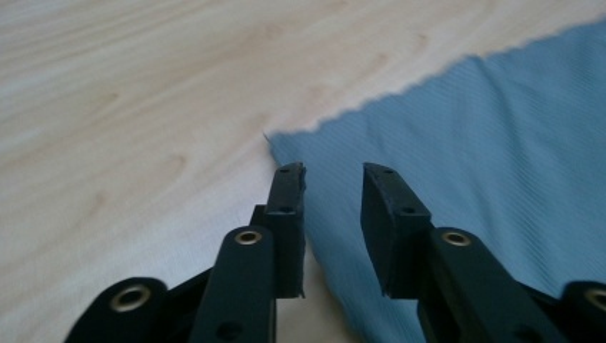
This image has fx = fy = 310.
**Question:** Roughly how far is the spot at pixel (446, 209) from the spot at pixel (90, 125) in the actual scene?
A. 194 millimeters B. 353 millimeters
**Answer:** A.

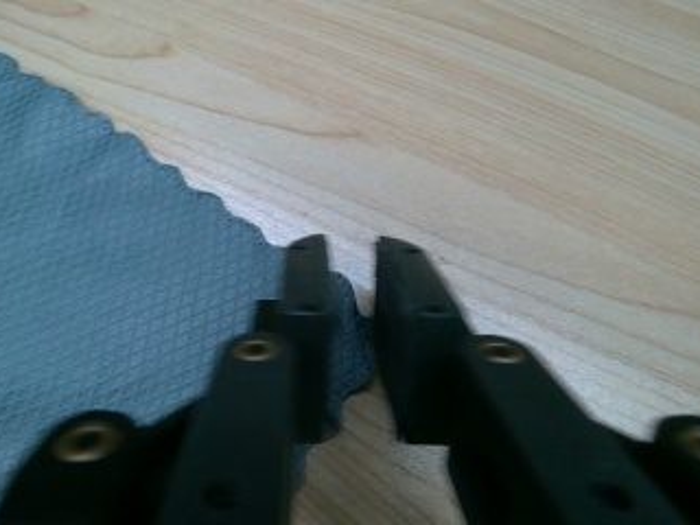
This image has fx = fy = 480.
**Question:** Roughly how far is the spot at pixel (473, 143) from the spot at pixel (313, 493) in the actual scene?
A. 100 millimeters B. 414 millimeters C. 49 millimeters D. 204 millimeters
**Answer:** A.

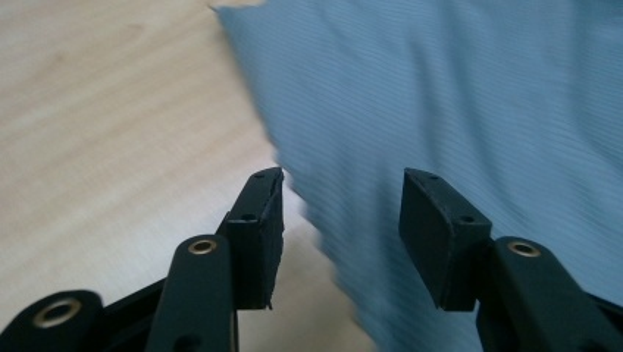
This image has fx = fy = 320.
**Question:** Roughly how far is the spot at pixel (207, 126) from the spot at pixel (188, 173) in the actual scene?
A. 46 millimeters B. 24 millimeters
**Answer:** B.

